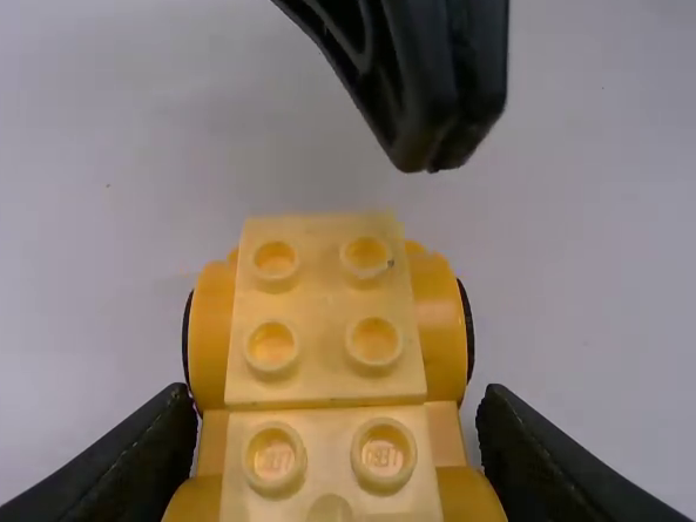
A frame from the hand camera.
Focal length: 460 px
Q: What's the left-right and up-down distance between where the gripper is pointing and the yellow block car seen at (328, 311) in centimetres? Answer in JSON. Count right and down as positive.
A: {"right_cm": -0.1, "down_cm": -2.5}
